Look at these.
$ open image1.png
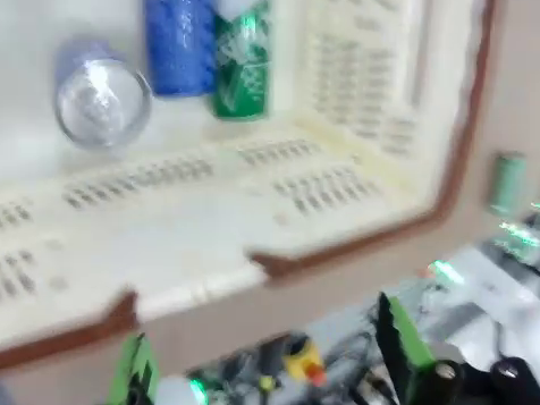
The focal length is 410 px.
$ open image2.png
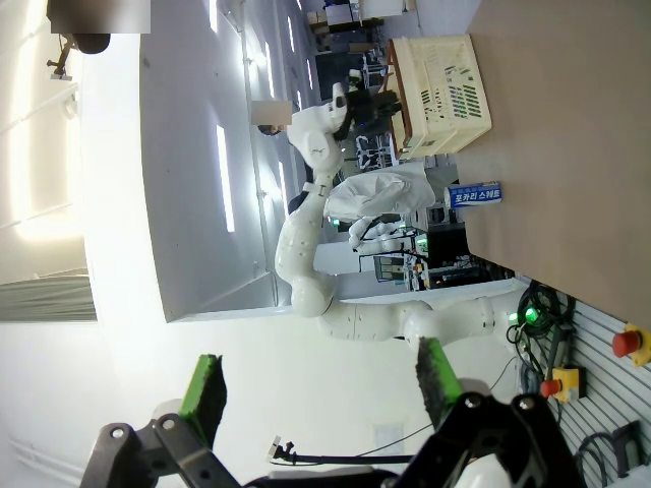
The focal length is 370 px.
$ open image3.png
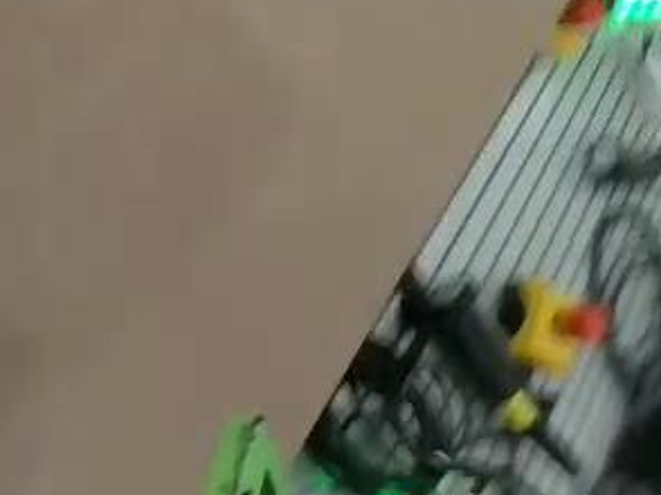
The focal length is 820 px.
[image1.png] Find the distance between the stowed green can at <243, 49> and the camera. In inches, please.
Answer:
The depth is 12.2 inches.
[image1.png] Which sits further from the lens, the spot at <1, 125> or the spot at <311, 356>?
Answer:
The spot at <311, 356>, it's more distant.
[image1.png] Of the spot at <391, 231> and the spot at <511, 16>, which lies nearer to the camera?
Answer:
The spot at <391, 231> is in front.
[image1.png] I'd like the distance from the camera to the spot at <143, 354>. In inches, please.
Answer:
The depth is 4.9 inches.
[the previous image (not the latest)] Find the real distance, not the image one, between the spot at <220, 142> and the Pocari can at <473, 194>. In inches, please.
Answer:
My estimate is 107.3 inches.
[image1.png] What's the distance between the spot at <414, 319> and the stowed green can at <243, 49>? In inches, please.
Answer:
Around 40.7 inches, point to point.
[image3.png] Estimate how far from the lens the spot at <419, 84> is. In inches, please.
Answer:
Approximately 22.0 inches.
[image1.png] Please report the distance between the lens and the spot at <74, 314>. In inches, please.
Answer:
That's 7.4 inches.
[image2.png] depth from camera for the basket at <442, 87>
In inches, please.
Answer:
Roughly 29.6 inches from the viewpoint.
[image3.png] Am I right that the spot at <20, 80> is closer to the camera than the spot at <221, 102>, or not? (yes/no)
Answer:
yes
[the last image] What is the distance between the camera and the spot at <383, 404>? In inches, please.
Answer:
The depth is 26.3 inches.
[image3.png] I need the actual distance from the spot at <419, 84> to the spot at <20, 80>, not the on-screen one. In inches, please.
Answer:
Roughly 11.1 inches in a straight line.
